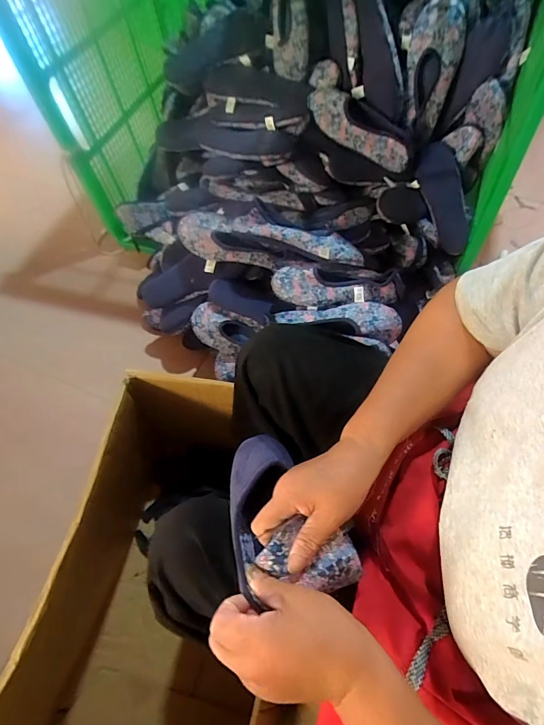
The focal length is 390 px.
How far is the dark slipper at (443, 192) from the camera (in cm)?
92.1
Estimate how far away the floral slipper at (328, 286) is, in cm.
78.9
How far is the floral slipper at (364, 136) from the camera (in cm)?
89.0
